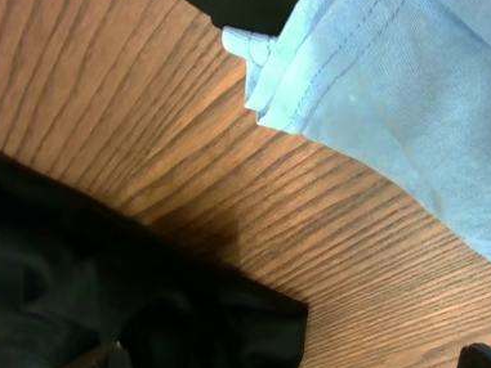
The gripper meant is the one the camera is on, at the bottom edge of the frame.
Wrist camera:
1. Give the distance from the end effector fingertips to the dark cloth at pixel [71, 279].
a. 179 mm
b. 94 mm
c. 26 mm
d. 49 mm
a.
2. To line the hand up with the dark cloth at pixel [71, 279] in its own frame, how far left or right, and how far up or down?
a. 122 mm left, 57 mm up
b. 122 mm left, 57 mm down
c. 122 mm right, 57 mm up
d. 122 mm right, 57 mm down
b.
